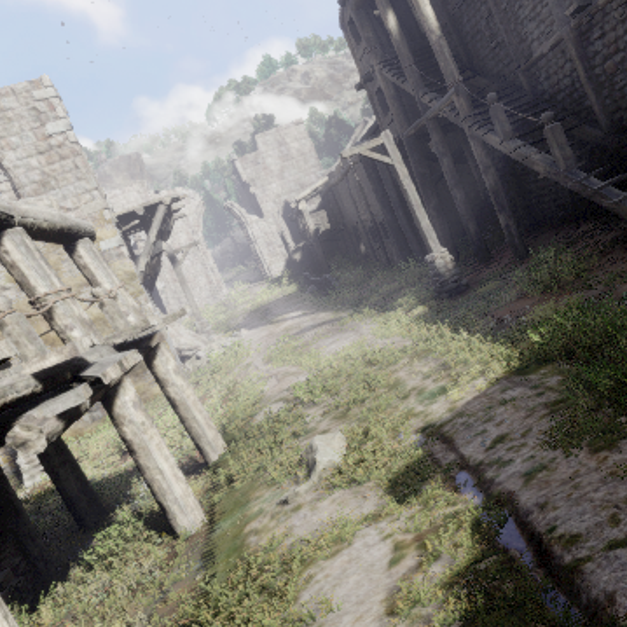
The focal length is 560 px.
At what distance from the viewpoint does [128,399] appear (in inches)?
316

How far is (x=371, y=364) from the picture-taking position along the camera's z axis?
1133 cm

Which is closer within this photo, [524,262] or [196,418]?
[196,418]

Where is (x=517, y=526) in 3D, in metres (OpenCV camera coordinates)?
(1.53, 1.55, 4.19)

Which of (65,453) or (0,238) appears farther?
(65,453)

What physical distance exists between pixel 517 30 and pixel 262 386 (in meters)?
11.6

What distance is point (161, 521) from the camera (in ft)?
29.3

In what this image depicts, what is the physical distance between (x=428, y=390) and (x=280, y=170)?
38.9 metres

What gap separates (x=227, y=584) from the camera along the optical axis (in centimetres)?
582

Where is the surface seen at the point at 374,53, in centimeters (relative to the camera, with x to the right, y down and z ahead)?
(219, -928, 1873)

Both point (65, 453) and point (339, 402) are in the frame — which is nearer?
point (339, 402)

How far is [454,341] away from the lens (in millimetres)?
9990

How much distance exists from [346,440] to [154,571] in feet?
8.64

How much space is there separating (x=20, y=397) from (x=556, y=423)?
483cm

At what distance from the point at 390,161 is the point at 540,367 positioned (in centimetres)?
912

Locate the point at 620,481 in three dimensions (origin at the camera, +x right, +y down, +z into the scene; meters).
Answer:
(2.24, 1.20, 3.96)

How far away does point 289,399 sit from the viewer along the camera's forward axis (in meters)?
11.6

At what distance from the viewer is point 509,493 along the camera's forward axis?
15.2 ft

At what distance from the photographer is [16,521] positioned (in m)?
8.61

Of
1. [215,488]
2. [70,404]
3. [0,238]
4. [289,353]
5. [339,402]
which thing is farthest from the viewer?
[289,353]

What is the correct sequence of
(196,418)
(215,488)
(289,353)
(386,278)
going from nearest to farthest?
(215,488)
(196,418)
(289,353)
(386,278)

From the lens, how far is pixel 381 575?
14.7 feet

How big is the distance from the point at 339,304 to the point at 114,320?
42.9 ft
